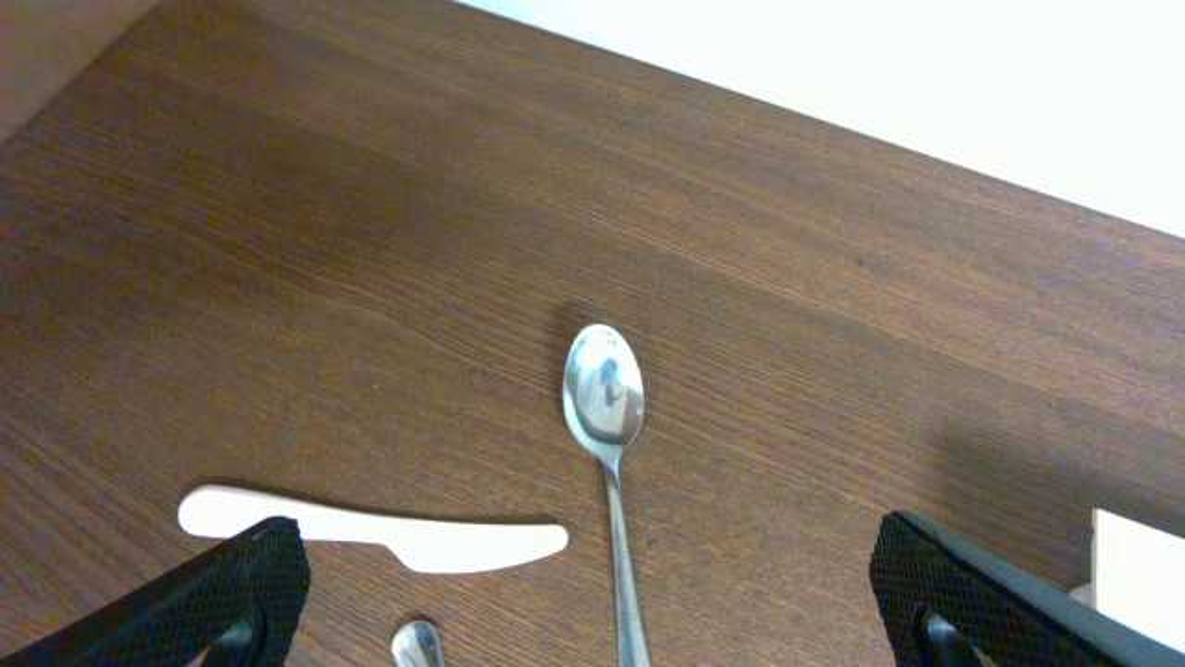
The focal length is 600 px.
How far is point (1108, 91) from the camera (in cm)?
33.5
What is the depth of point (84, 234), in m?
0.341
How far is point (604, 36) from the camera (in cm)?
42.2
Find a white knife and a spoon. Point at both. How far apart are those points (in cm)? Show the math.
White knife: at (441, 547), depth ≈ 27.6 cm
Spoon: at (602, 373), depth ≈ 29.6 cm
Offset in the image plane ≈ 10.9 cm
Depth offset = 29.6 - 27.6 = 2.0 cm
Distance = √(offset in the image plane² + depth offset²) = √(10.9² + 2.0²) = 11.1 cm
